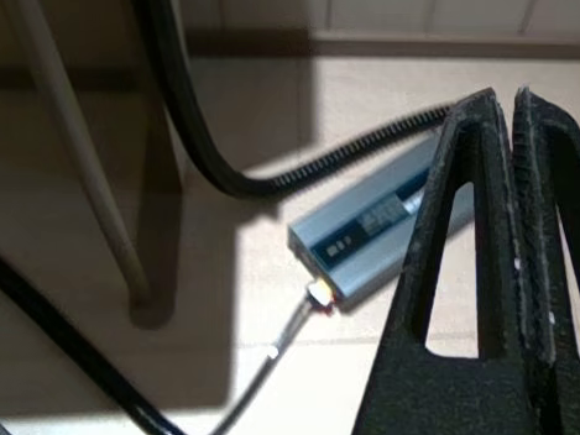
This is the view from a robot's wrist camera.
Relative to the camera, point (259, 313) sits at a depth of 89.5 centimeters.
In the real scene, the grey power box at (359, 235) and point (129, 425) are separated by 30.0 centimeters, point to point.
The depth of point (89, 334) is 88.9 centimeters.
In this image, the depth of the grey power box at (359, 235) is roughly 89.4 centimeters.
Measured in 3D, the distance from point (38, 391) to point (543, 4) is 71.3 centimeters.
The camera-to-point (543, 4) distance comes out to 94.3 centimeters.
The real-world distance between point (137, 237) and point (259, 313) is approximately 16.1 centimeters.
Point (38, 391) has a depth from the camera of 86.8 centimeters.
